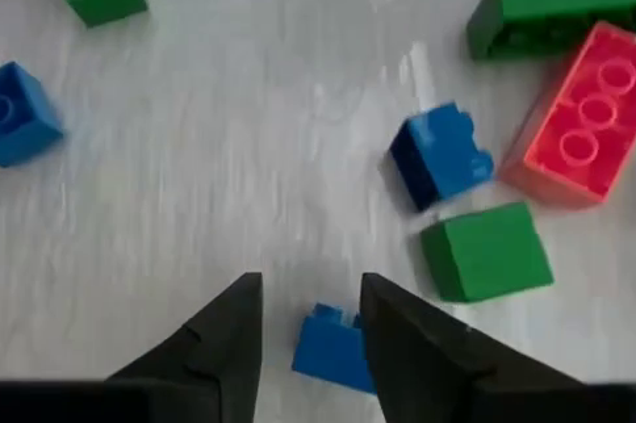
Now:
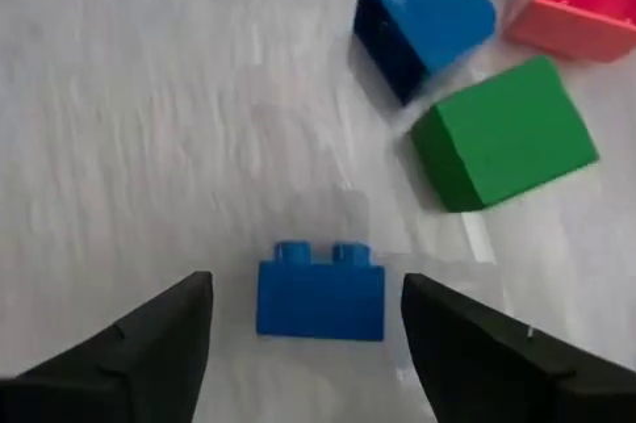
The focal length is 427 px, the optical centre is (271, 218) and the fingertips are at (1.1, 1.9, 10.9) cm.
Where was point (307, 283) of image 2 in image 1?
[333, 338]
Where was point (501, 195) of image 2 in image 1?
[482, 295]
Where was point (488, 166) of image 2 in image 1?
[475, 272]
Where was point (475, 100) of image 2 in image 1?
[470, 224]
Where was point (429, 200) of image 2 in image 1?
[429, 288]
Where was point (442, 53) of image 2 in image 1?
[451, 185]
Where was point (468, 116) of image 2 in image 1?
[464, 234]
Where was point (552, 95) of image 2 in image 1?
[525, 232]
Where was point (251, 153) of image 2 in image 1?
[297, 228]
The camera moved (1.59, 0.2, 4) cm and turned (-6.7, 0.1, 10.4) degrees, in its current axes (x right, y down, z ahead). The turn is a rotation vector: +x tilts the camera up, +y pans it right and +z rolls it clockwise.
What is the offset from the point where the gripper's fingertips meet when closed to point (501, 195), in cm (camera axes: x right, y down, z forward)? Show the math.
Match in image 1: (482, 295)
Lens distortion: small, but there's too little parallax to triangulate reliably
Depth ≈ 10.4 cm
Right of the camera = (x - centre x) · depth / focal length = (501 - 271) · 10.4 / 427 = 5.6 cm
Down from the camera = (y - centre y) · depth / focal length = (195 - 218) · 10.4 / 427 = -0.6 cm
Offset = (right, down, depth) - fingertips = (5.6, -0.6, 10.4) - (1.1, 1.9, 10.9) = (4.5, -2.5, -0.5) cm
Is that point where the fingertips would close? no
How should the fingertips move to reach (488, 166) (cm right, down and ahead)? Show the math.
Match in image 1: (475, 272)
Lens distortion: small
With the camera's turn undone = (475, 272) rotated by (6.7, -0.1, -10.4) degrees = (475, 185)
Shift in y = 185 - 166 = 19 px
Pixels from centre = 185 - 218 = -33 px
Depth = (focal length · move down - pixels from centre · move ahead) / shift = (427 · 0.2 - (-33) · 4) / 19 = (85.4 - (-132)) / 19 = 217.4 / 19 = 11.4 cm
Right of the camera = (x - centre x) · depth / focal length = (488 - 271) · 11.4 / 427 = 5.8 cm
Down from the camera = (y - centre y) · depth / focal length = (166 - 218) · 11.4 / 427 = -1.4 cm
Offset = (right, down, depth) - fingertips = (5.8, -1.4, 11.4) - (1.1, 1.9, 10.9) = (4.7, -3.3, 0.5) cm
Is that point where the fingertips would close? no
